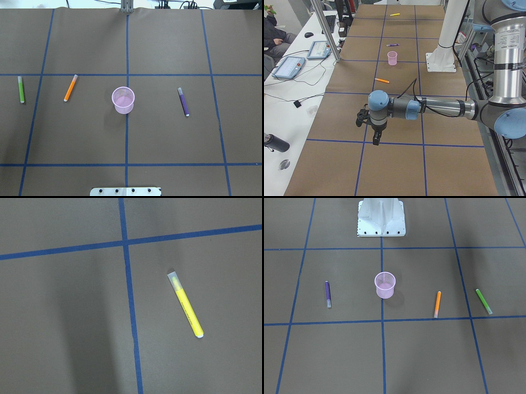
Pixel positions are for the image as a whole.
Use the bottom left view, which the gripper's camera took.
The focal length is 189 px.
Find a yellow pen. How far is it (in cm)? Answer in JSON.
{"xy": [185, 304], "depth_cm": 35.2}
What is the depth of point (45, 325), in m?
0.374
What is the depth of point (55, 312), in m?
0.372
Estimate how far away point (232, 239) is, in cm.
35.2
